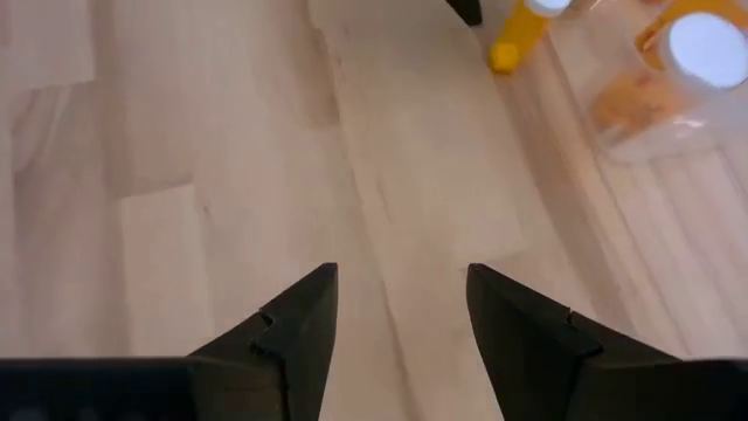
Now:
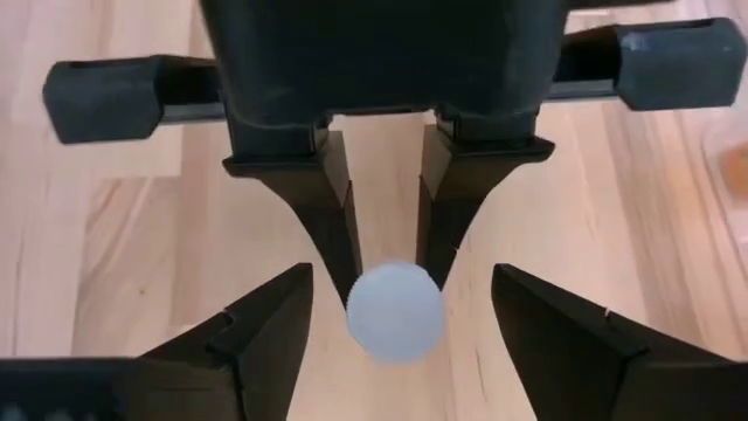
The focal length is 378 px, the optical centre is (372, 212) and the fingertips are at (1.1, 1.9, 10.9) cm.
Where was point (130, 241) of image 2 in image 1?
[57, 138]
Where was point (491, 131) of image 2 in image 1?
out of view
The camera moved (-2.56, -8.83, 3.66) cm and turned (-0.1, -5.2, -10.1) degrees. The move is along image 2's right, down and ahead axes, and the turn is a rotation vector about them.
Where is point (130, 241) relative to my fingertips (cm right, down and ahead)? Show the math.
Same point in image 1: (57, 138)
Lens distortion: small
With the camera's turn undone = (57, 138) rotated by (0.1, 5.2, 10.1) degrees = (127, 94)
Disparity in y = 94 - 241 = -147 px
Pixels from centre = 94 - 212 = -118 px
Depth = (focal length * move down - pixels from centre * move ahead) / disparity = (378 * (-8.83) - (-118) * 3.66) / (-147) = (-3337.74 - (-431.88)) / (-147) = -2905.86 / (-147) = 19.8 cm
Right of the camera ≈ -12.9 cm
Down from the camera ≈ 1.6 cm
From the fingertips = (right, down, depth) - fingertips = (-12.9, 1.6, 19.8) - (1.1, 1.9, 10.9) = (-14.0, -0.3, 8.9) cm
Between the fingers? no
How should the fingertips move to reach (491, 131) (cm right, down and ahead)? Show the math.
Same point in image 1: out of view, so can't triangulate
Estimated depth ≈ 11.5 cm
Right of the camera = (x - centre x) * depth / focal length = (491 - 372) * 11.5 / 378 = 3.6 cm
Down from the camera = (y - centre y) * depth / focal length = (131 - 212) * 11.5 / 378 = -2.5 cm
From the fingertips = (right, down, depth) - fingertips = (3.6, -2.5, 11.5) - (1.1, 1.9, 10.9) = (2.5, -4.4, 0.6) cm
Between the fingers? no
